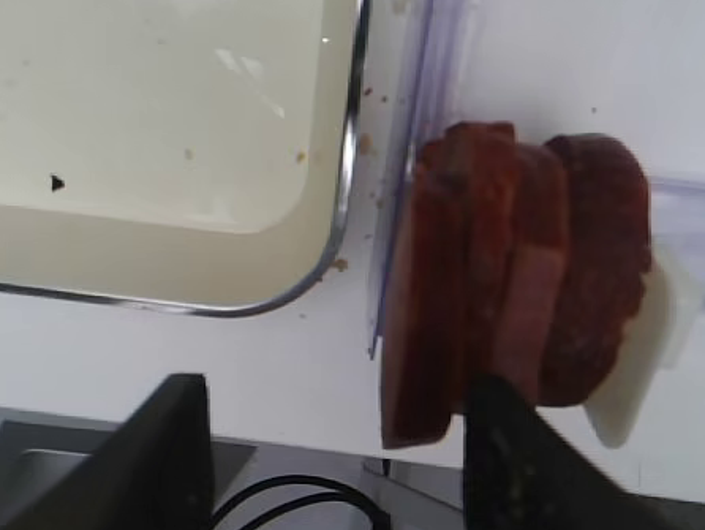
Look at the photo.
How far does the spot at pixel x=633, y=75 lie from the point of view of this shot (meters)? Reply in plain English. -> The spot at pixel x=633, y=75 is at a depth of 0.18 m.
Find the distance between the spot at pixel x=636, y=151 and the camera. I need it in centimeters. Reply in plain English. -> From the viewpoint of this photo, the spot at pixel x=636, y=151 is 19 cm away.
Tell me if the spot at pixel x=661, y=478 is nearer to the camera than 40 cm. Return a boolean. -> True
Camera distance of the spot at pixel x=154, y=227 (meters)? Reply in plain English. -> The estimated depth of the spot at pixel x=154, y=227 from the camera is 0.20 m.
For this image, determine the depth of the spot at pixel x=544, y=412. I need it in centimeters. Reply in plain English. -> The range from the camera to the spot at pixel x=544, y=412 is 23 cm.
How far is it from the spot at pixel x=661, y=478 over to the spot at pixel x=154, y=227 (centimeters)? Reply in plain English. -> The distance separating the spot at pixel x=661, y=478 and the spot at pixel x=154, y=227 is roughly 17 cm.
